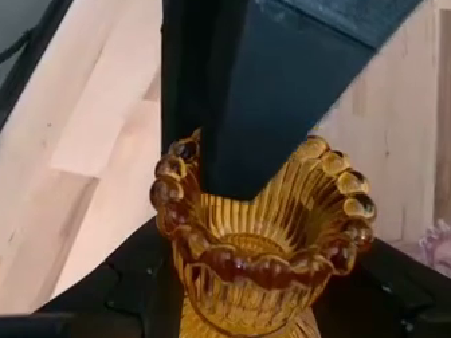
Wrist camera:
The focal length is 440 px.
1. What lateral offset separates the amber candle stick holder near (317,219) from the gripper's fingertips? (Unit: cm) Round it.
Right: 1 centimeter
